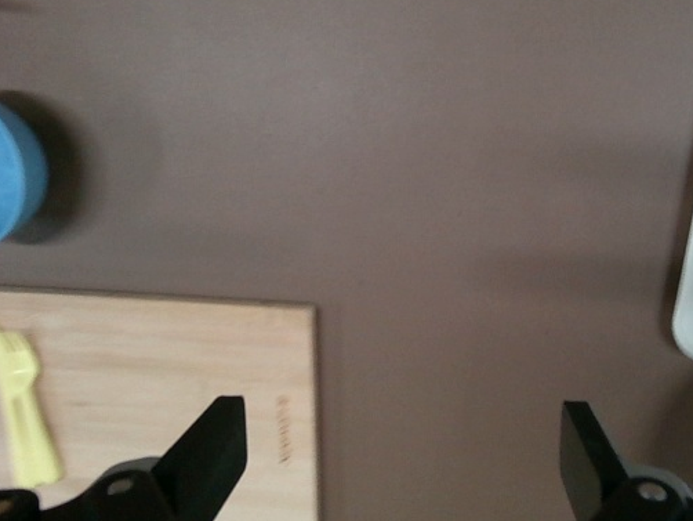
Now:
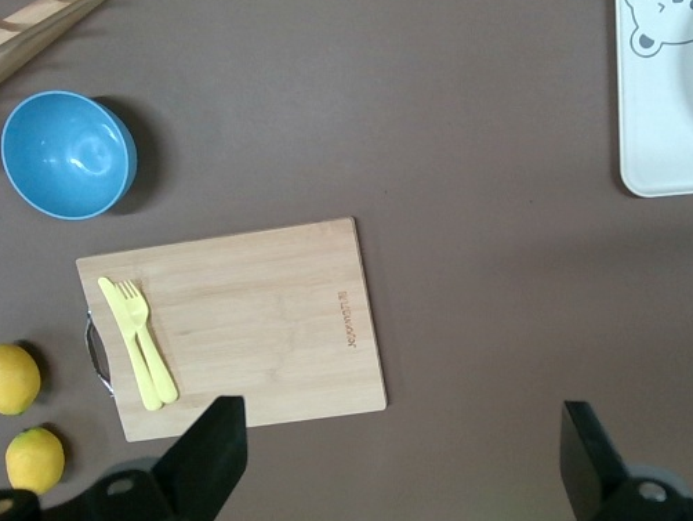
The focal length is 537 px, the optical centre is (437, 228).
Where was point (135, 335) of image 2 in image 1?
[17, 396]
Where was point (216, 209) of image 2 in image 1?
[142, 261]
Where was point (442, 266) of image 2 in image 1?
[417, 387]
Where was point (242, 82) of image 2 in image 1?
[199, 108]
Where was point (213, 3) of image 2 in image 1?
out of view
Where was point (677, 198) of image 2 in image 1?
out of view
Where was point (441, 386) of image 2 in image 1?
out of view
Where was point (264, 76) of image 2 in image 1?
[228, 106]
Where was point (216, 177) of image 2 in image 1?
[148, 221]
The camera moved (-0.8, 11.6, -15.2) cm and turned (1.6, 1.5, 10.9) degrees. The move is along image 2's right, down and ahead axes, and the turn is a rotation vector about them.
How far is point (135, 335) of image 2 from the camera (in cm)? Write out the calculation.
In image 1: (17, 396)
Lens distortion: small
With the camera's turn undone = (17, 396) rotated by (-1.6, -1.5, -10.9) degrees = (31, 497)
Parallax in y = 497 − 335 = 162 px
Pixels from centre = 497 − 228 = 269 px
Depth = (focal length × move down − pixels from centre × move ahead) / parallax = (537 × 11.6 − 269 × (-15.2)) / 162 = (6229.2 − (-4088.8)) / 162 = 10318 / 162 = 63.7 cm
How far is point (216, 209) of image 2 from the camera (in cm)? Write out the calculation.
In image 1: (142, 261)
Lens distortion: small
With the camera's turn undone = (142, 261) rotated by (-1.6, -1.5, -10.9) degrees = (136, 334)
Parallax in y = 334 − 209 = 125 px
Pixels from centre = 334 − 228 = 106 px
Depth = (focal length × move down − pixels from centre × move ahead) / parallax = (537 × 11.6 − 106 × (-15.2)) / 125 = (6229.2 − (-1611.2)) / 125 = 7840.4 / 125 = 62.7 cm
